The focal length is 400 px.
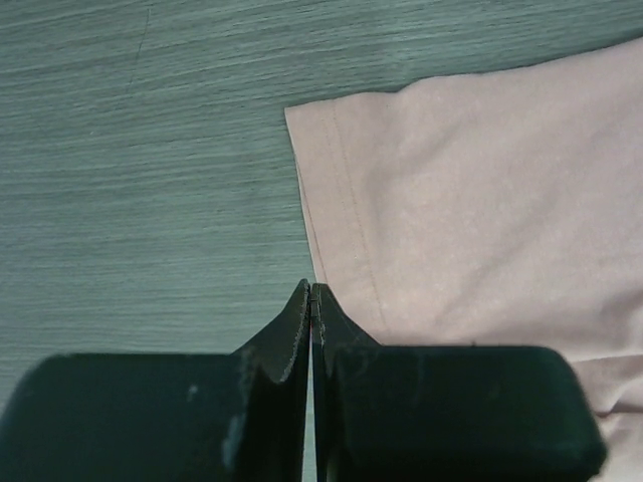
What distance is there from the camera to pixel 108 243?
0.814ft

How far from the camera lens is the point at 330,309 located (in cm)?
11.4

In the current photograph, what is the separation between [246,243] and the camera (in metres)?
0.234

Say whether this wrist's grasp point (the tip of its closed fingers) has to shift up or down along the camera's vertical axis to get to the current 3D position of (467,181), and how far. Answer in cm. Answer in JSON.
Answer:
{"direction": "up", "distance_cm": 5.1}

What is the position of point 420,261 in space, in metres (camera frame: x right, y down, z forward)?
(0.054, 0.010, 0.219)

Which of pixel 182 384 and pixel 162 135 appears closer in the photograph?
pixel 182 384

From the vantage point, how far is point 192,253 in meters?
0.241

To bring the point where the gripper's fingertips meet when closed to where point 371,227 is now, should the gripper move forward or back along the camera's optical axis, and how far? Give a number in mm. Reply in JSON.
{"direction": "forward", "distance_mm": 70}

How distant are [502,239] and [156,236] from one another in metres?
0.201

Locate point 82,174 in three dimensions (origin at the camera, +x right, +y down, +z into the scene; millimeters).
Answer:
(-147, -42, 240)

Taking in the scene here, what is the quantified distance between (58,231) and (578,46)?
312mm

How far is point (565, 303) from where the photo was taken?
8.24 inches

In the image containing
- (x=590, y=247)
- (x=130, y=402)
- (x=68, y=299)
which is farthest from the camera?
(x=68, y=299)

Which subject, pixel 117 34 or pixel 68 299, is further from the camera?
pixel 68 299

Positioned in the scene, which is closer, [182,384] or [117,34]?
[182,384]

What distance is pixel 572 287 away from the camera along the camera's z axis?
20.8 centimetres

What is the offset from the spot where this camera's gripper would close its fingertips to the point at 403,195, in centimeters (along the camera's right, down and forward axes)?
(4.7, -4.4, 6.3)

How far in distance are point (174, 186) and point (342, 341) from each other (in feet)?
0.589

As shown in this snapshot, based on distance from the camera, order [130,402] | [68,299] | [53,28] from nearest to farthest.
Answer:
[130,402]
[53,28]
[68,299]

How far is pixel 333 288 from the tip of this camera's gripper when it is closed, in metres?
0.082

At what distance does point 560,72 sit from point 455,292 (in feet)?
0.397

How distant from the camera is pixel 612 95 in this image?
0.187 meters

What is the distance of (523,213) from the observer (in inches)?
8.07

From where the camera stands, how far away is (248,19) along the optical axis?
0.208 m

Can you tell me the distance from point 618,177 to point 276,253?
0.183 metres

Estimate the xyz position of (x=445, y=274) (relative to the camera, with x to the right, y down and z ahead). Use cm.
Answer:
(6.8, 1.7, 21.8)

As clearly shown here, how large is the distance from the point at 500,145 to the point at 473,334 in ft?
0.343
